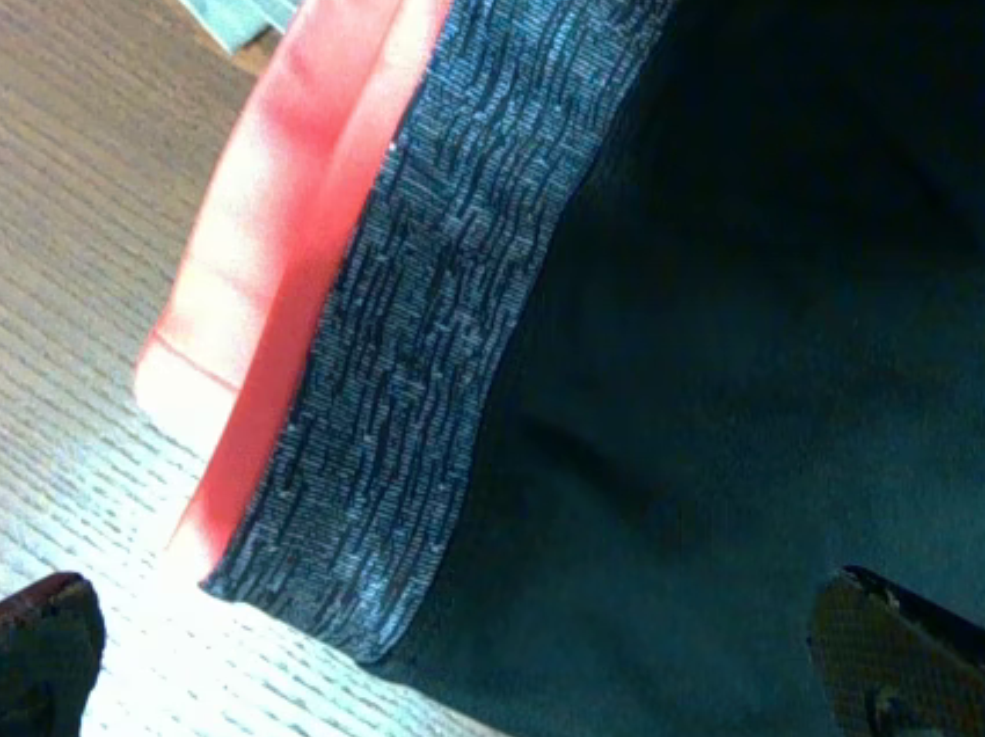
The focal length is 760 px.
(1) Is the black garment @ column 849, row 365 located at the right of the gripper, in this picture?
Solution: Yes
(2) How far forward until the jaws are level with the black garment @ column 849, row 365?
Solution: Looks like 0.087 metres.
